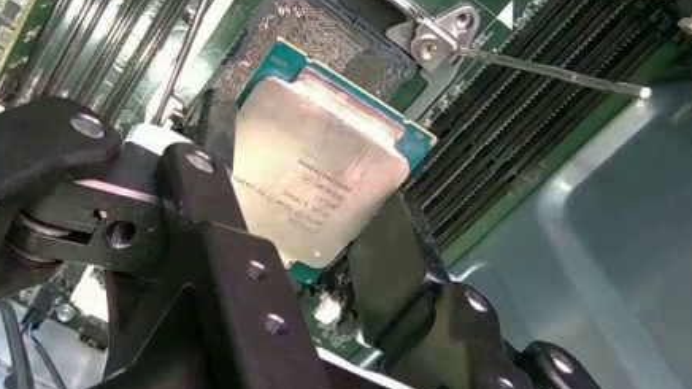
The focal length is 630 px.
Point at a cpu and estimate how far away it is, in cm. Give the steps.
Pixel: (319, 165)
Edge pixels: (235, 120), (375, 213)
Apparent span = sqrt((375 - 235)**2 + (213 - 120)**2) = 168 px
Real span ~ 4.2 cm
Depth = focal length * real span / apparent span = 630 * 4.2 / 168 = 15.8 cm
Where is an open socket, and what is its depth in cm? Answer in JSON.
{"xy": [346, 15], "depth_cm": 18.9}
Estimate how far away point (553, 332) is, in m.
0.187
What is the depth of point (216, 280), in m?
0.081
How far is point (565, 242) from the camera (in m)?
0.203
